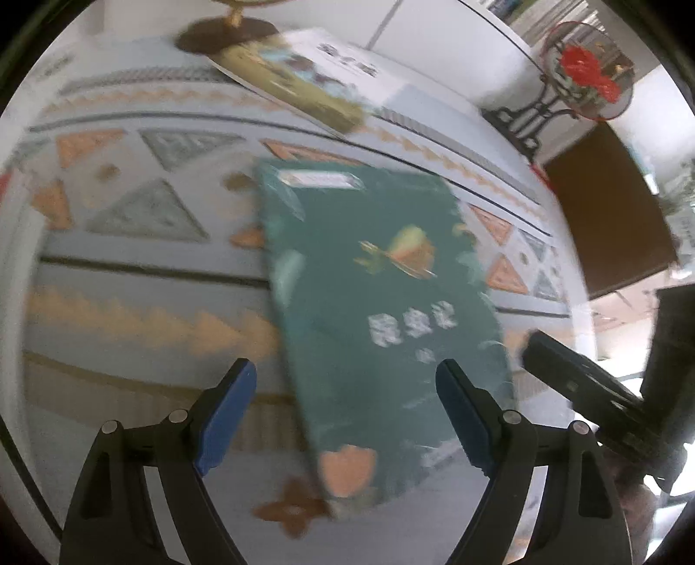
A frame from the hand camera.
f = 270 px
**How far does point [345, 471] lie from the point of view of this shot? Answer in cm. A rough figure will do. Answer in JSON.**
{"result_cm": 12}

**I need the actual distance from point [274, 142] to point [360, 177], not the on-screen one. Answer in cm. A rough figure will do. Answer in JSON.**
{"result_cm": 7}

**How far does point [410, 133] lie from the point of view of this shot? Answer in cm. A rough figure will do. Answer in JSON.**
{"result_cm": 24}

